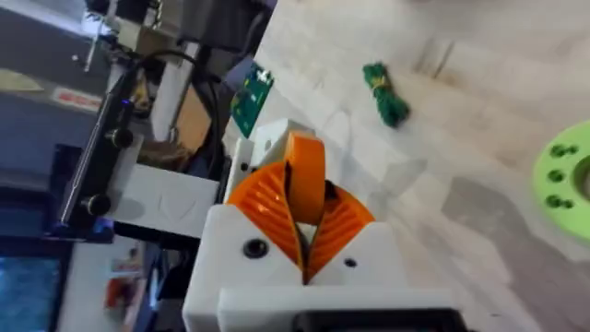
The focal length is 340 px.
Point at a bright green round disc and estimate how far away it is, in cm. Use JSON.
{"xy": [562, 166], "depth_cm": 24.3}
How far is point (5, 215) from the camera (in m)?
2.691
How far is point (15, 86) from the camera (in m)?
2.747
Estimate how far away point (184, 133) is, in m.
1.745
